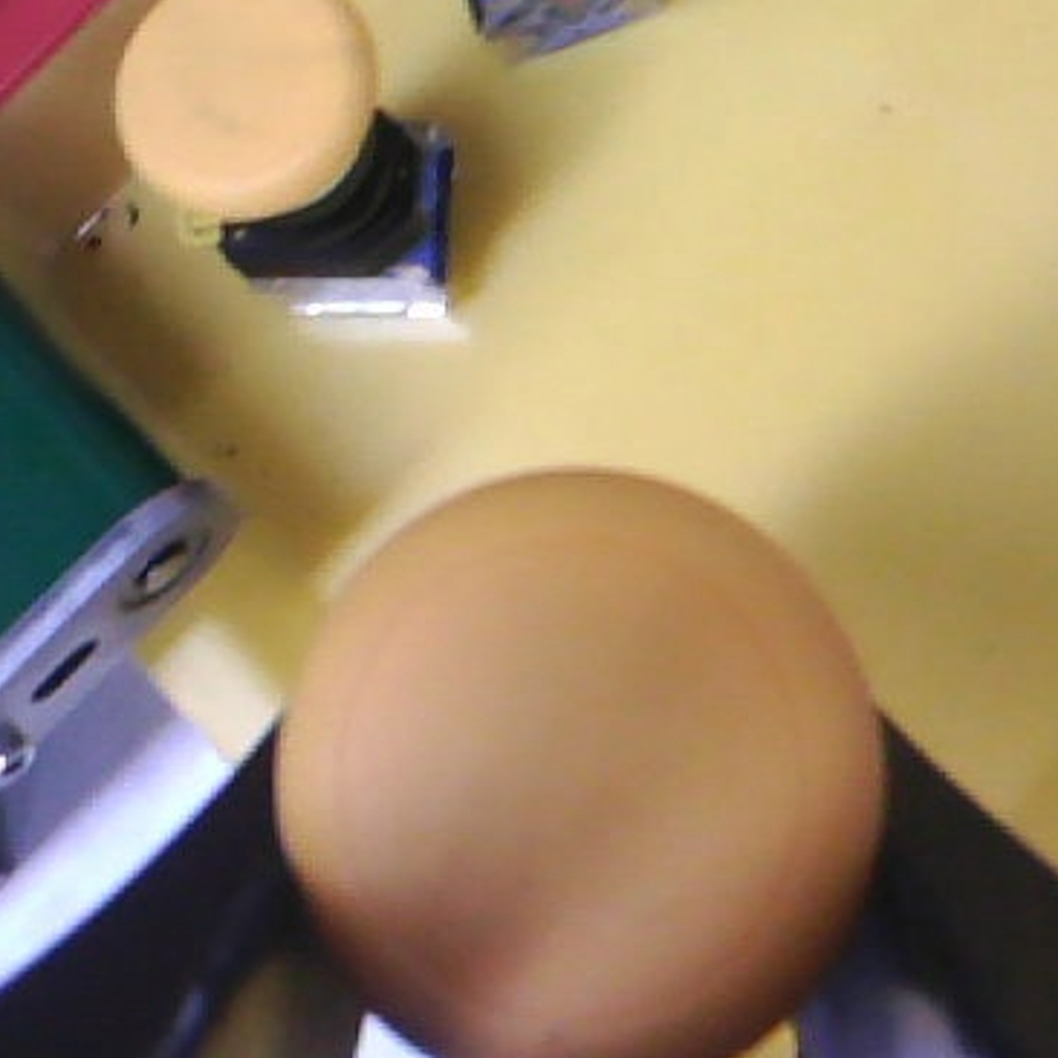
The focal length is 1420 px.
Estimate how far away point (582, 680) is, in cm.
8.2
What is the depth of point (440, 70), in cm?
28.3
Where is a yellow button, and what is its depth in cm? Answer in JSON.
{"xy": [247, 85], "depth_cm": 20.4}
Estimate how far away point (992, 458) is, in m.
0.252
